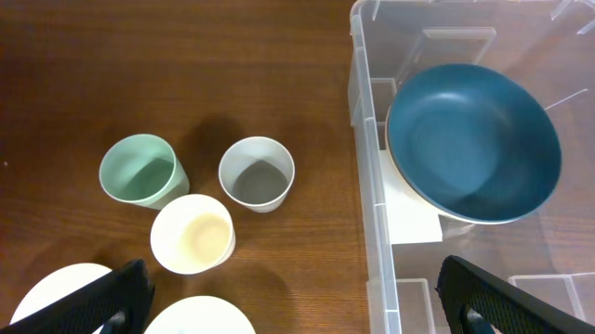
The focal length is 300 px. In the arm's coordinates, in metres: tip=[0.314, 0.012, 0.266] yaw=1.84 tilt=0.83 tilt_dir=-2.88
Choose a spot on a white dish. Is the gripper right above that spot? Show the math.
White dish: pixel (201, 314)
Going straight down, the gripper lands at: (295, 283)
Error right in the picture ≈ -0.101 m
Error up in the picture ≈ -0.033 m
Picture right, in the arm's axes = (cos(yaw), sin(yaw)) = (cos(1.84), sin(1.84)) = (-0.266, 0.964)
Picture up, in the arm's axes = (-sin(yaw), cos(yaw)) = (-0.964, -0.266)
Move = error right * picture right + error up * picture up = -0.101 * (-0.266, 0.964) + (-0.033) * (-0.964, -0.266) = (0.059, -0.089) m
Goal = tip + move = (0.314, 0.012) + (0.059, -0.089) = (0.373, -0.077) m
Length of the move = sqrt(0.059^2 + (-0.089)^2) = 0.107 m
Lined up (within 0.02 m)? 0.107 >= 0.02, so no
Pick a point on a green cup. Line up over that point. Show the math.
Green cup: pixel (143, 179)
Going straight down, the gripper lands at: (295, 283)
Error right in the picture ≈ -0.189 m
Error up in the picture ≈ 0.119 m
Picture right, in the arm's axes = (cos(yaw), sin(yaw)) = (cos(1.84), sin(1.84)) = (-0.266, 0.964)
Picture up, in the arm's axes = (-sin(yaw), cos(yaw)) = (-0.964, -0.266)
Move = error right * picture right + error up * picture up = -0.189 * (-0.266, 0.964) + 0.119 * (-0.964, -0.266) = (-0.064, -0.214) m
Goal = tip + move = (0.314, 0.012) + (-0.064, -0.214) = (0.250, -0.202) m
Length of the move = sqrt((-0.064)^2 + (-0.214)^2) = 0.223 m
Lined up before the move (within 0.02 m)? 0.223 >= 0.02, so no
